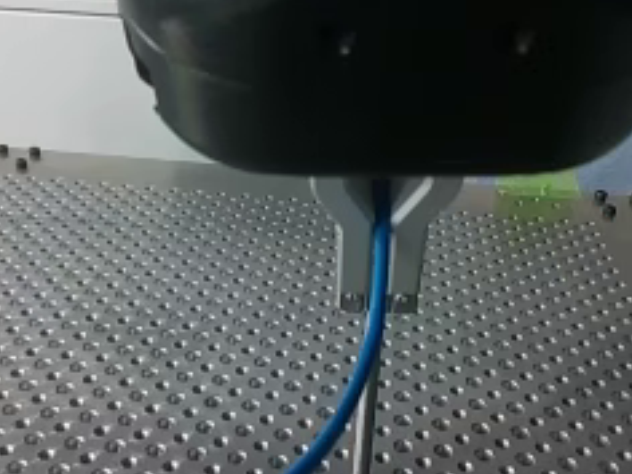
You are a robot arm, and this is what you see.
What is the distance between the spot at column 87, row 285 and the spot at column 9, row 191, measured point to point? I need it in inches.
6.9 in
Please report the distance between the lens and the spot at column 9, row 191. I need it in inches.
26.0 in
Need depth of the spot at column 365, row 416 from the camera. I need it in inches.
13.6 in
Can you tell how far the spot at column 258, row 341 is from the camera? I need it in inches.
19.0 in
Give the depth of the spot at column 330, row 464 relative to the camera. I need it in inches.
15.4 in
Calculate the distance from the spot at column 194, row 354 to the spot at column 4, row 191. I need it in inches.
11.2 in
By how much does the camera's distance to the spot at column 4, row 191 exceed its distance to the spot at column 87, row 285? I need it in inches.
5.0 in
